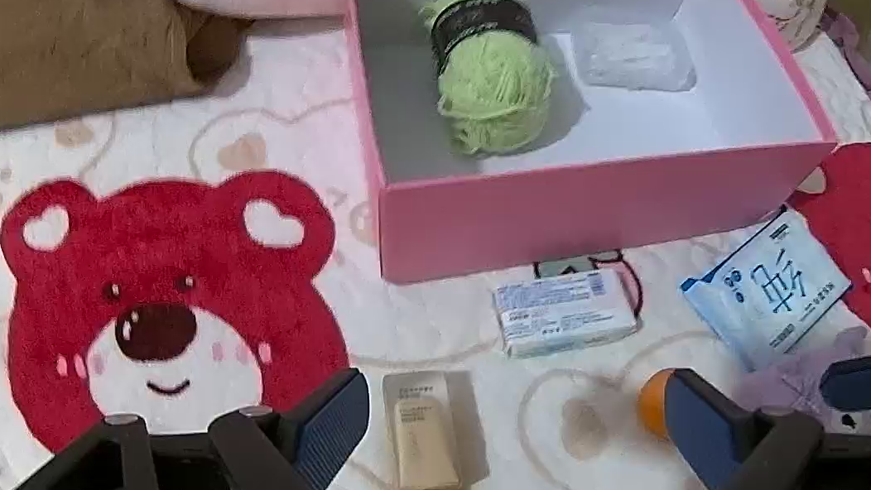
### Could you figure out which of the green yarn ball and the pink box is farther away?
[a] the pink box [b] the green yarn ball
b

### width of the green yarn ball?
[a] 33.7 cm [b] 7.2 cm [c] 12.1 cm [d] 20.2 cm
b

### Give the depth of the bear-print blanket located at [175, 264] relative to the camera.
[a] 17.4 cm [b] 34.3 cm
b

